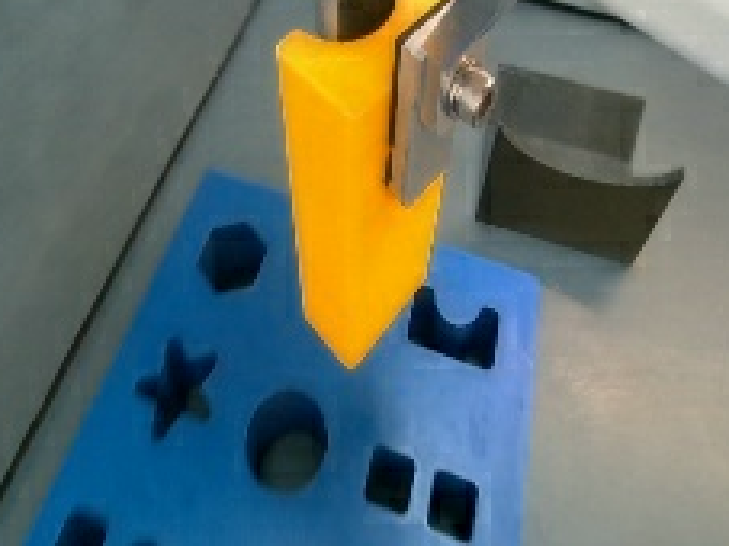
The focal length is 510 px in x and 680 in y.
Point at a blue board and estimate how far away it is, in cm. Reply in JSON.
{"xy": [175, 496], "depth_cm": 25.0}
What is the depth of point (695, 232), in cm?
38.8
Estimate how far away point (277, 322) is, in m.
0.295
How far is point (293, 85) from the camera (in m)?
0.131
